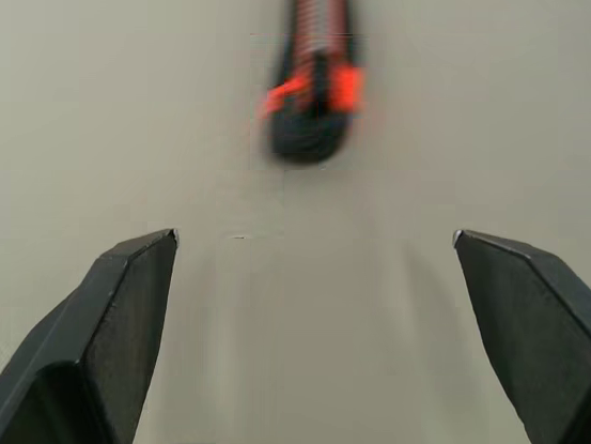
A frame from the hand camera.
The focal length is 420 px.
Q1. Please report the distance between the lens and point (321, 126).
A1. I'd estimate 6.3 in.

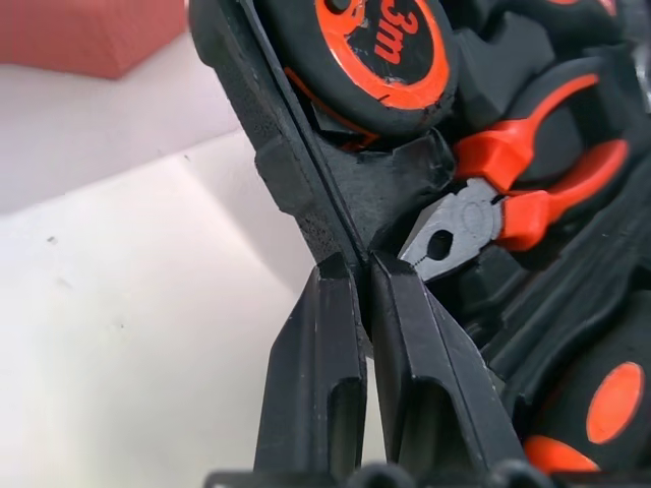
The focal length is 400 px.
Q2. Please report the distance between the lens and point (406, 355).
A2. I'd estimate 2.5 in.

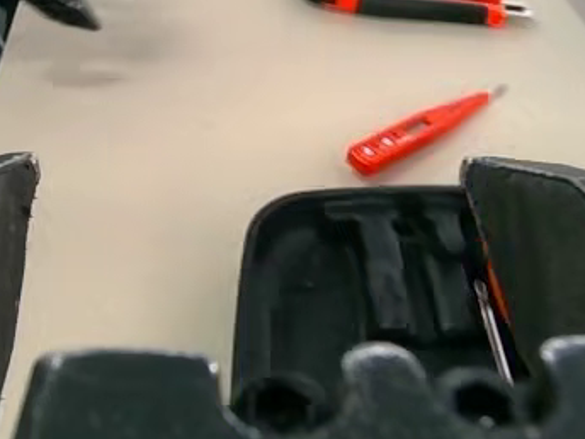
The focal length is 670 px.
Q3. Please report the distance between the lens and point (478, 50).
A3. I'd estimate 17.3 in.

